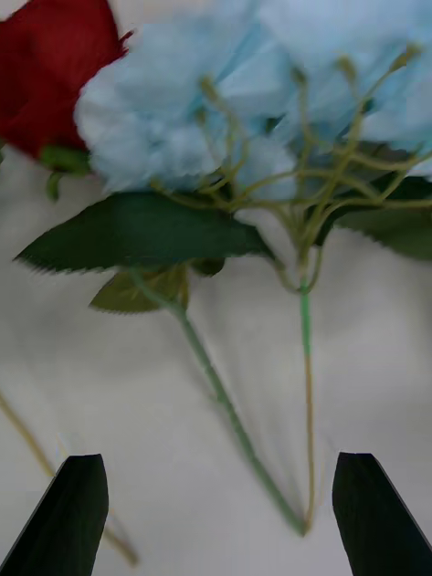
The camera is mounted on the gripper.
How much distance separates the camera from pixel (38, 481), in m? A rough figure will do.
0.22 m
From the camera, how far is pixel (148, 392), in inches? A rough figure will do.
9 in
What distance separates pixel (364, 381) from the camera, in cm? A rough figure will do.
21 cm
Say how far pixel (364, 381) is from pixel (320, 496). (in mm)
78 mm
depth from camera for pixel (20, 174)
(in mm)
205 mm
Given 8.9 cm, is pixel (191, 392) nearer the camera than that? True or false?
false
